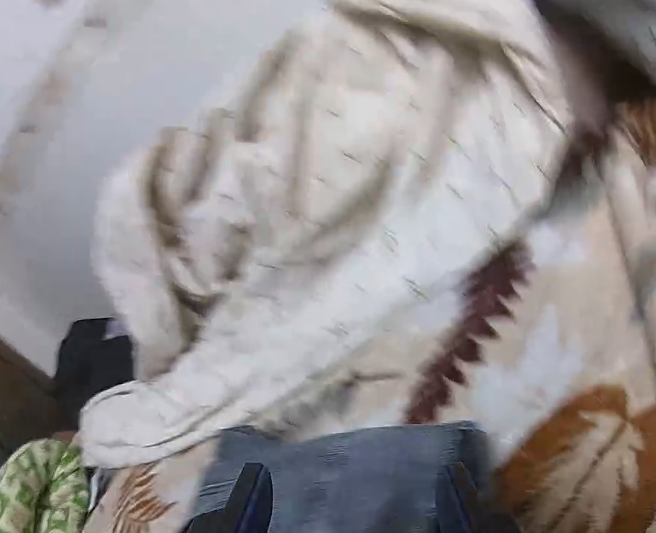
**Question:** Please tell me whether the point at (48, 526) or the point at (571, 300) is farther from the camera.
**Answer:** The point at (48, 526) is further.

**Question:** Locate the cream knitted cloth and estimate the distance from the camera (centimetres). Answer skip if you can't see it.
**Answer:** (322, 202), 48.1 cm

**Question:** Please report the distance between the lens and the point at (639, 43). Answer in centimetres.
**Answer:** Depth: 22.9 cm.

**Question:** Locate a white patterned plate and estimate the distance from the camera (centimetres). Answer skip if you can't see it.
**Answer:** skip

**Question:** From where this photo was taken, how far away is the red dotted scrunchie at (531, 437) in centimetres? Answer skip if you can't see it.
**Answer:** skip

